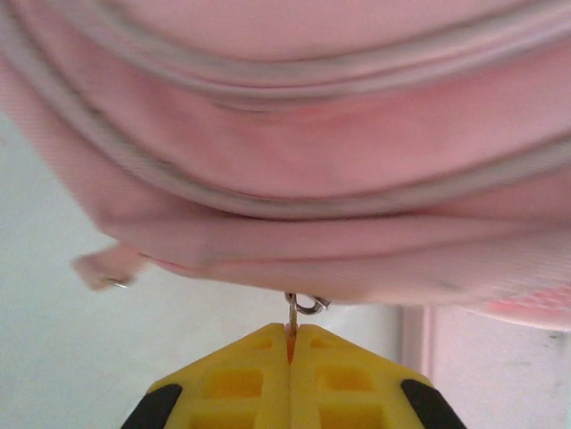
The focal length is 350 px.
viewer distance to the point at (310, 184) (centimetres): 10.6
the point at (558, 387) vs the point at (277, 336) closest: point at (277, 336)
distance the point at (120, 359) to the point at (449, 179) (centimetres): 17.6
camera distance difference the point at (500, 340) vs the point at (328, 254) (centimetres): 10.4
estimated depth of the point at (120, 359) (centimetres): 18.0
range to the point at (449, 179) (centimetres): 10.5
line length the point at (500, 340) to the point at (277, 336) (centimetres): 18.0
